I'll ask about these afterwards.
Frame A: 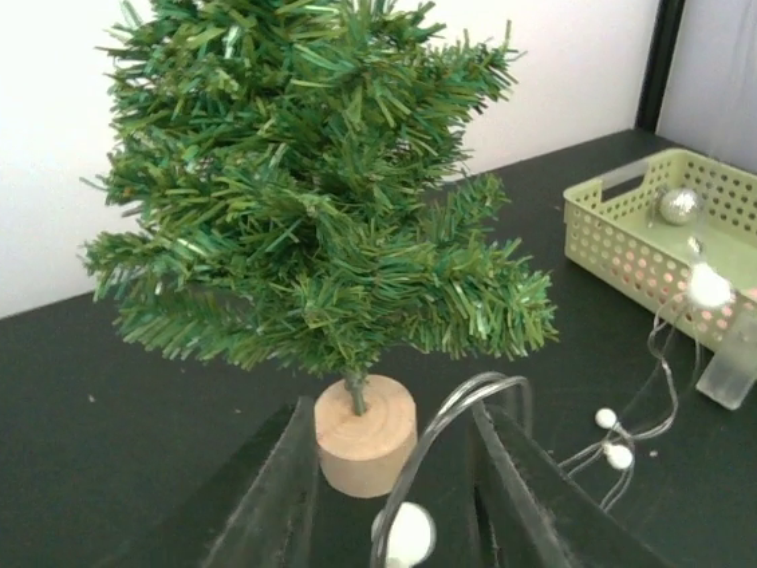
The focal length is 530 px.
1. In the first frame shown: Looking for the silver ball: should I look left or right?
Right.
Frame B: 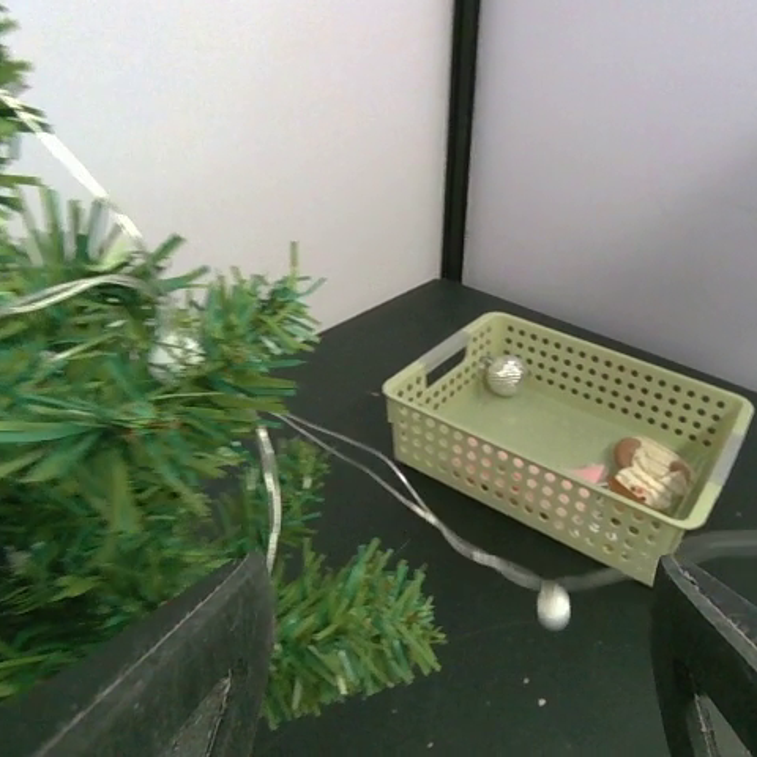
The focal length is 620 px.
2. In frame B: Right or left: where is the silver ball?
Right.
